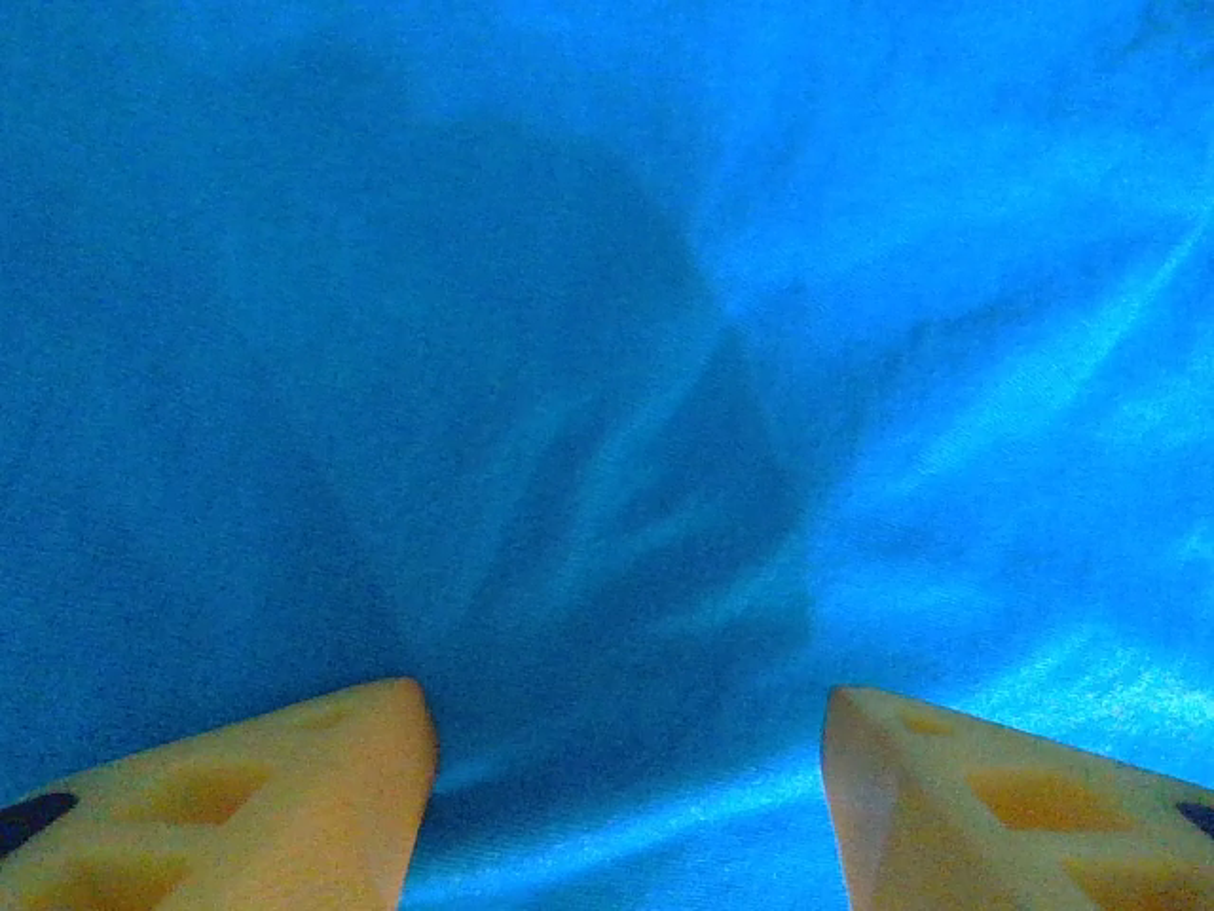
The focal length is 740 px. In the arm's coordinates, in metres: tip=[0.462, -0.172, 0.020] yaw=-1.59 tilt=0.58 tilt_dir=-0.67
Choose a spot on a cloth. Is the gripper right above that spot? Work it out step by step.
Cloth: pixel (607, 285)
Going straight down, the gripper lands at: (605, 714)
Gap right in the image ≈ -0.001 m
Gap up in the image ≈ 0.056 m
Image right, in the arm's axes = (cos(yaw), sin(yaw)) = (cos(-1.59), sin(-1.59)) = (-0.019, -1.000)
Image up, in the arm's axes = (-sin(yaw), cos(yaw)) = (1.000, -0.019)
Move = gap right × image right + gap up × image up = -0.001 × (-0.019, -1.000) + 0.056 × (1.000, -0.019) = (0.056, 0.000) m
Target = tip + move = (0.462, -0.172) + (0.056, 0.000) = (0.518, -0.172) m
Distance to move = √(0.056² + 0.000²) = 0.056 m
Lined up (within 0.02 m)? 0.056 ≥ 0.02, so no
